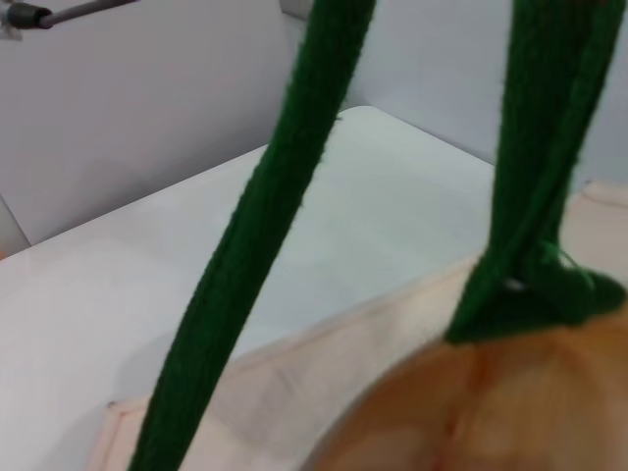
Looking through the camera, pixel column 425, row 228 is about 0.531 metres away.
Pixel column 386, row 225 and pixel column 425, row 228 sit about 0.037 metres from each other.
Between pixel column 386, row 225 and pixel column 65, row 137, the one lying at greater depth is pixel column 65, row 137.
